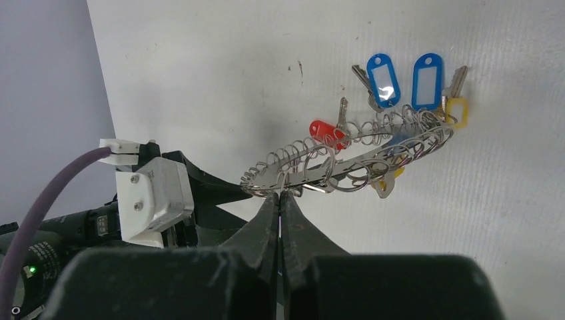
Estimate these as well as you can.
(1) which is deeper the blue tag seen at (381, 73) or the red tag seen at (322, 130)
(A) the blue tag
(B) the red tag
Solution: B
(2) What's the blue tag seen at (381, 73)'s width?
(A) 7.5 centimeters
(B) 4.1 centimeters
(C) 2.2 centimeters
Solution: C
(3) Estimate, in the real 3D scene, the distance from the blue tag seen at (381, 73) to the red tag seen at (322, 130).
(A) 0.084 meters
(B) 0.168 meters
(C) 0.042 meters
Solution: A
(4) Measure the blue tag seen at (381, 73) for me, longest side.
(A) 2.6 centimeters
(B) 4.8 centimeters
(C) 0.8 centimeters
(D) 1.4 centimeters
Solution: B
